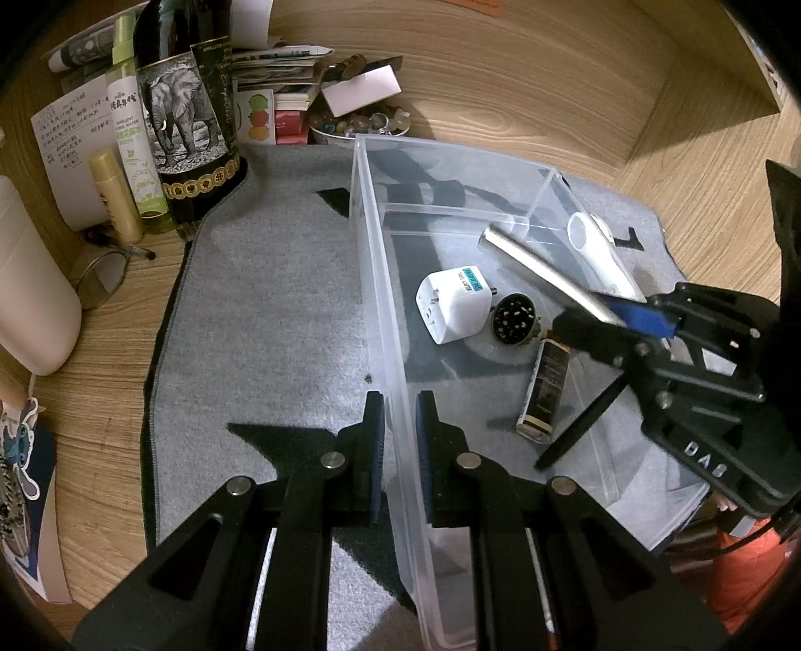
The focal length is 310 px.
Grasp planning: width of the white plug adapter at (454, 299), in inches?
1.7 in.

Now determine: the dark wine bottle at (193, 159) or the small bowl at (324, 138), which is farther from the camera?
The small bowl.

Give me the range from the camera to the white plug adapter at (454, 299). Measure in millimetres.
157 mm.

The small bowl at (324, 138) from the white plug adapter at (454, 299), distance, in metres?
0.219 m.

